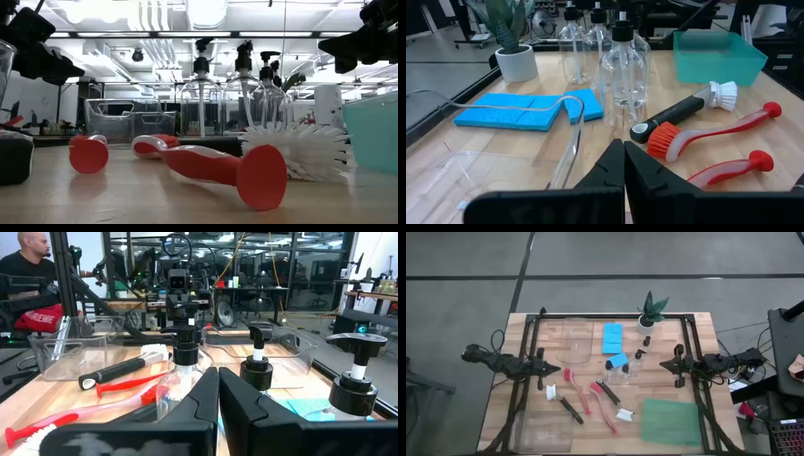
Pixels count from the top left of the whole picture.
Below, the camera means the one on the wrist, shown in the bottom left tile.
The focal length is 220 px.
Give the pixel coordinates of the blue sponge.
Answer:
[309,408]

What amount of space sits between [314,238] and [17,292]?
4.885 meters

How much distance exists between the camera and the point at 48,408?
406 mm

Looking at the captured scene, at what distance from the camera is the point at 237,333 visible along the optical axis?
843 mm

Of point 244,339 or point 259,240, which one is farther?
point 259,240

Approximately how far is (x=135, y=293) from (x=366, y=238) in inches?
169.89

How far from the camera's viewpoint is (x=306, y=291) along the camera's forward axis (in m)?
4.511

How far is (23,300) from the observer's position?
2.442ft

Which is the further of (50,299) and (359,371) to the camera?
(50,299)

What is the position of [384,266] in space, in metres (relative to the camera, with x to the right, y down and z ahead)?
(3.281, -1.371, 3.693)

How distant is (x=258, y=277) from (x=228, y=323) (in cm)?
115.5

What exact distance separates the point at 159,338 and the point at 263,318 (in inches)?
157.00

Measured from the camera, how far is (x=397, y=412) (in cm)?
38.1

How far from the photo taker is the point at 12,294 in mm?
726

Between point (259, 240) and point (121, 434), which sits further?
point (259, 240)

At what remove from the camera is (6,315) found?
27.65 inches

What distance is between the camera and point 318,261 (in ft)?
14.166

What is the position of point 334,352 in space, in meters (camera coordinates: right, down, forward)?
(1.833, 0.112, 2.865)
